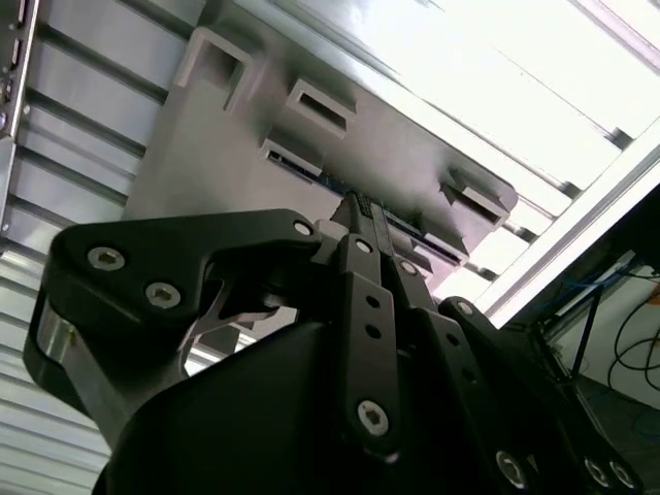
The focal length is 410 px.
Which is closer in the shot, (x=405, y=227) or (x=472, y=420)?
(x=472, y=420)

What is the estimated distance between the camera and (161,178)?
0.258 meters

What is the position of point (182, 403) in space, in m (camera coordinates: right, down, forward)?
(-0.022, 0.024, 0.060)

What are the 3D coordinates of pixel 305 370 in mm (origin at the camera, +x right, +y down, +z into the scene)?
(-4, 24, 78)

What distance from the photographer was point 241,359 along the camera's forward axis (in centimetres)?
7.4

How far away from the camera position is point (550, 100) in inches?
9.13

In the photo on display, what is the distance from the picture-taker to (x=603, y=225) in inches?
10.79

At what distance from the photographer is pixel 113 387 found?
0.067 m

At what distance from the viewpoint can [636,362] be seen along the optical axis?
1.338 meters

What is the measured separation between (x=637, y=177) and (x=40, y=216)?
1.311ft

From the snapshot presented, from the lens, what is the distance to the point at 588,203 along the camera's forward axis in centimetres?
26.6

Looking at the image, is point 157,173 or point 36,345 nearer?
point 36,345

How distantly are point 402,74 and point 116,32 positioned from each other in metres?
0.158

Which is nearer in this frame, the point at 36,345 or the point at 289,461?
the point at 289,461

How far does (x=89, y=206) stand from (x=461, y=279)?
0.880 feet

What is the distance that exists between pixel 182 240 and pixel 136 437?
0.045 m

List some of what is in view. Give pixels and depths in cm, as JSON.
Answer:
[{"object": "ram", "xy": [312, 172], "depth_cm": 22.8}]

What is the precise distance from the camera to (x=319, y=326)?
0.091 m
